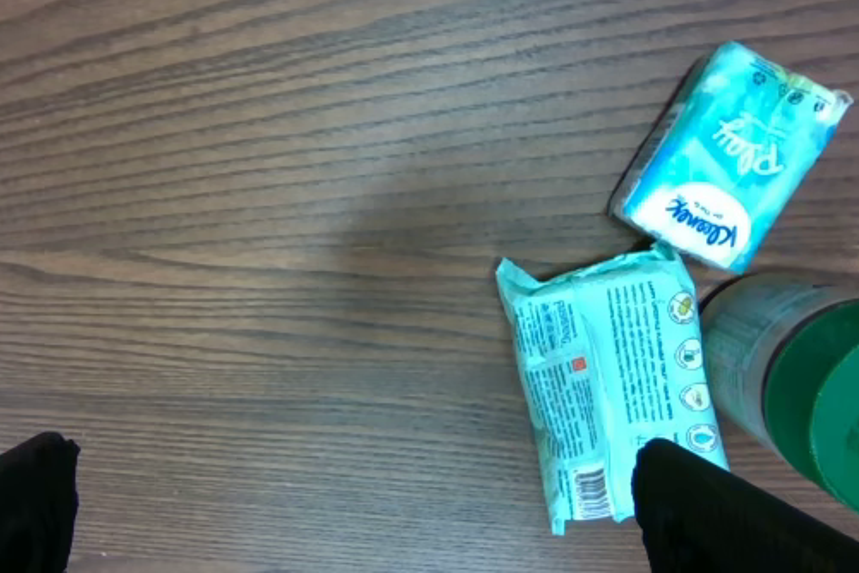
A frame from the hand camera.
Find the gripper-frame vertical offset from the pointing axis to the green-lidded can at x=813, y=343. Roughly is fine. Down by 2 cm.
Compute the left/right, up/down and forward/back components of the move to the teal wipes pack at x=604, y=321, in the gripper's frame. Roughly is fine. Right by 9 cm, down by 4 cm and forward by 12 cm.
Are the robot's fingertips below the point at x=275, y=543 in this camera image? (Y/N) N.
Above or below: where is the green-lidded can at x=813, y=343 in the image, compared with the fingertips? Above.
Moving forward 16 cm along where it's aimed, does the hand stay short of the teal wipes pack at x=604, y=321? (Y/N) N.
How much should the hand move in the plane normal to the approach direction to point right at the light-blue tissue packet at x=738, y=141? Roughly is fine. Right by 14 cm and up by 3 cm.
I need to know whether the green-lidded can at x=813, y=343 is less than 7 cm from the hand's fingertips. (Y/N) N.
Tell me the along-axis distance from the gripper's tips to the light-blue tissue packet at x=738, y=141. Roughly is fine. 13 cm.
